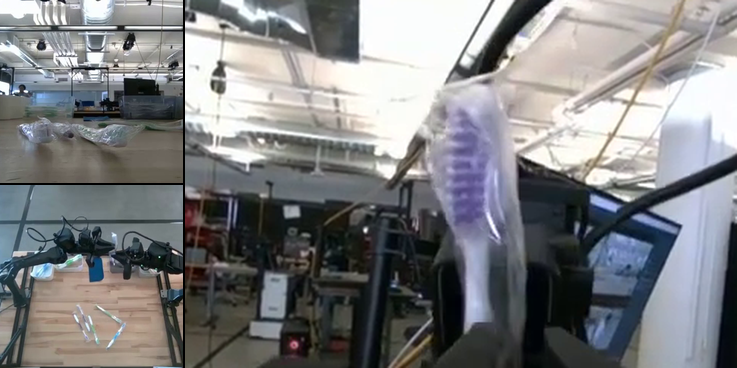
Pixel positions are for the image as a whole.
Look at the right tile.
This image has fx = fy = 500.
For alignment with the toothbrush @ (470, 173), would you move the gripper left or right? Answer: left
